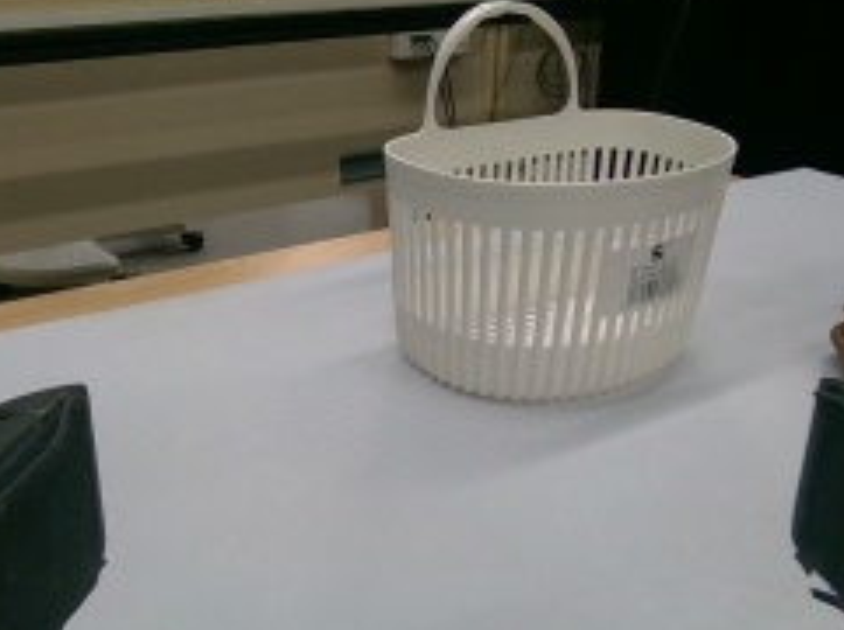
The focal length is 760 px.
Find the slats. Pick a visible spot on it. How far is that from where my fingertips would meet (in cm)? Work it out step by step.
Where the fingertips would meet: at (433, 417), depth ≈ 11.4 cm
Slats: at (558, 246), depth ≈ 29.8 cm
Forward = object depth - fingertip depth = 29.8 - 11.4 = 18.4 cm
Right of the fingertips ≈ 6.5 cm
Down from the fingertips ≈ -5.5 cm
Straight-line distance = √(forward² + right² + down²) = √(18.4² + 6.5² + (-5.5)²) = 20.3 cm
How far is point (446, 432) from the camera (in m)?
0.321
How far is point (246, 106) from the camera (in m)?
1.476
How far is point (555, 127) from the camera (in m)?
0.397
